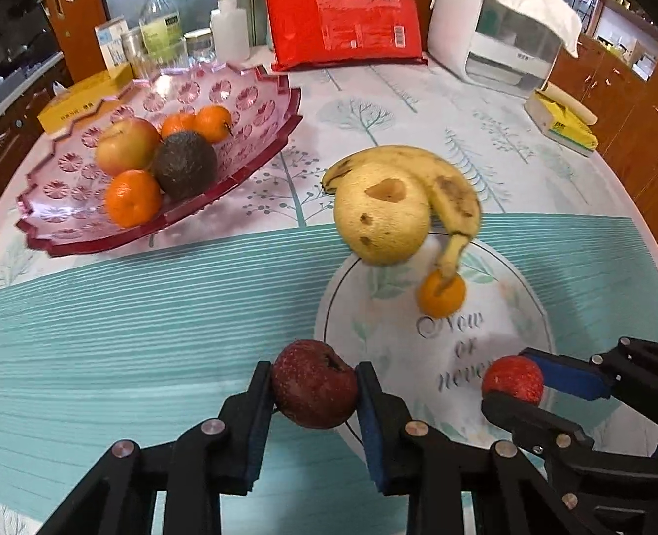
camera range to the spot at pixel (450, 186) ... 197 mm.
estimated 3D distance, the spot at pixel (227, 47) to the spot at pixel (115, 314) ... 477 mm.
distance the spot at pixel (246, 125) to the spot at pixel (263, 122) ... 28 mm.
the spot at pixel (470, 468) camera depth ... 63 mm.
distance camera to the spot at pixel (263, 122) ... 249 mm.
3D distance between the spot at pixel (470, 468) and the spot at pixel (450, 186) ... 181 mm.
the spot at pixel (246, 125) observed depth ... 267 mm.
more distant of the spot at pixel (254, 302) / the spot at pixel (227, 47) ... The spot at pixel (227, 47).
